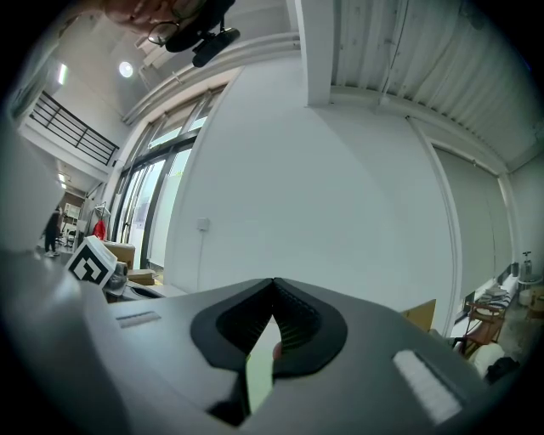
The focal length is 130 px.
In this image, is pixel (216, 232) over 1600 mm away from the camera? Nope.
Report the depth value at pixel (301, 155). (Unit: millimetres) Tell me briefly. 830 mm, roughly.
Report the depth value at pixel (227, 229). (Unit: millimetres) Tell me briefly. 806 mm or so.
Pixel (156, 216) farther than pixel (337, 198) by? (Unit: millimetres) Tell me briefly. About 731 mm.
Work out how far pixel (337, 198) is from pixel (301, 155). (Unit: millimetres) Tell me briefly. Straight line: 379 mm.
